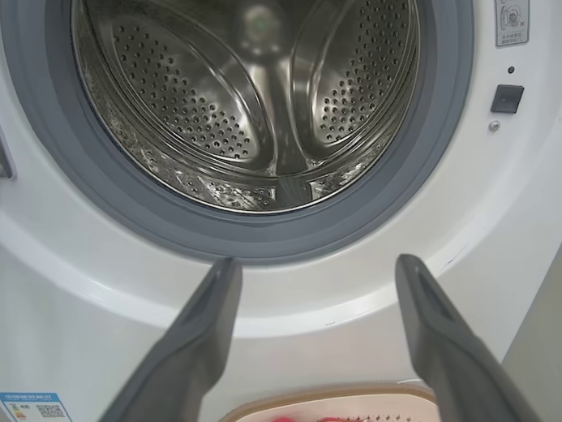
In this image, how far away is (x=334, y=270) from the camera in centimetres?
40.2

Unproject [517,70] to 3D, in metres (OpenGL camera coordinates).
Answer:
(0.186, 0.111, -0.292)

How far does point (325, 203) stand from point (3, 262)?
29.9 centimetres

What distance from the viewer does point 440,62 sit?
289 mm

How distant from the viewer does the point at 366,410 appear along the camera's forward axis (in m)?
0.47

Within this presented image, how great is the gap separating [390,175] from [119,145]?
0.25 m

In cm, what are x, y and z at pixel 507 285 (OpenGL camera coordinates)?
(23.4, -7.7, -39.0)

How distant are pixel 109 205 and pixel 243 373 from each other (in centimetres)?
23.8

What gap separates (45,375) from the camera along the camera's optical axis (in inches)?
18.03

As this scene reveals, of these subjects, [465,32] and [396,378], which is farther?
[396,378]

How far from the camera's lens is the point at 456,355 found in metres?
0.07

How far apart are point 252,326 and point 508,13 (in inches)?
14.46

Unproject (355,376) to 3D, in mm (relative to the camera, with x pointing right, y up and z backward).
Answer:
(89, -195, -464)

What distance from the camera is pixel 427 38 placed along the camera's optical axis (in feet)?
0.95

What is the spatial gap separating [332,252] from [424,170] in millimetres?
121

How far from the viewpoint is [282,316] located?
0.43m

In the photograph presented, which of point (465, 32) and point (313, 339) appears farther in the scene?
point (313, 339)

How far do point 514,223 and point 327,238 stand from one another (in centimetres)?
17.5

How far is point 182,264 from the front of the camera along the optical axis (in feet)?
1.30

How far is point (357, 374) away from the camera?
18.21 inches
